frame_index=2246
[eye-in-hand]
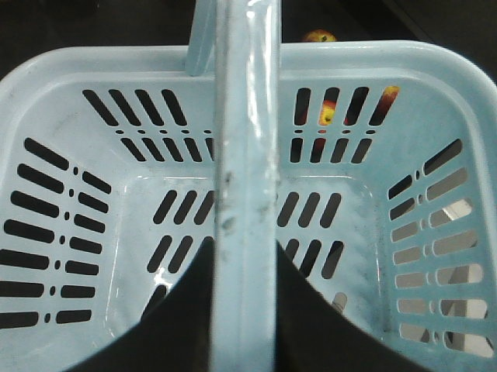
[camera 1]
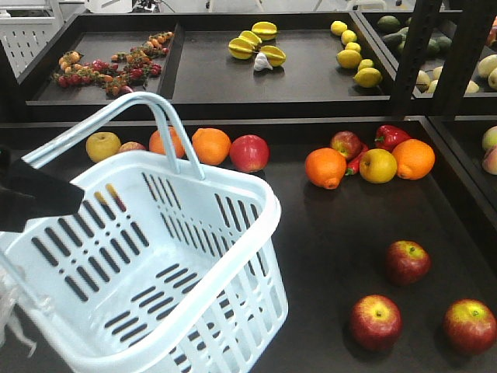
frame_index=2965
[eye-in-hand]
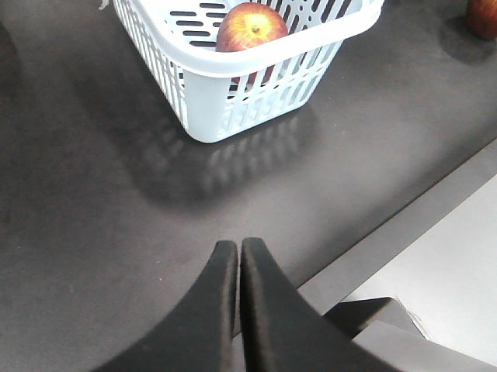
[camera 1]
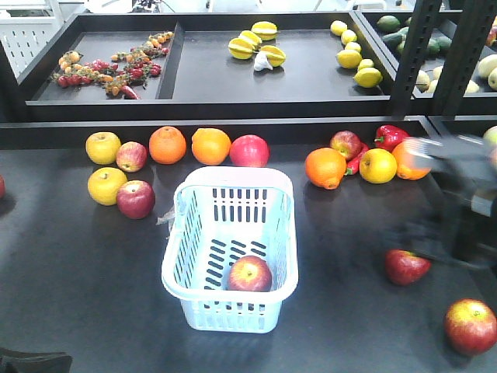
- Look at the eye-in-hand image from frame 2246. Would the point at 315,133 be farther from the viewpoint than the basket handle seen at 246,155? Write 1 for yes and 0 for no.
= 1
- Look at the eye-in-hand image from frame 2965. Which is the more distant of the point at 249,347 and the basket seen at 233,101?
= basket seen at 233,101
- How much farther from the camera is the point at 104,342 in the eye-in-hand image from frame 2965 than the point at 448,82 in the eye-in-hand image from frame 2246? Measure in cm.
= 9.5
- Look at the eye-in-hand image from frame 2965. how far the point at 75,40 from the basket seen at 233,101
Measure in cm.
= 23.3
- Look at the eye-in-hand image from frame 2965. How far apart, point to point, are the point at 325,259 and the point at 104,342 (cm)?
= 19.7
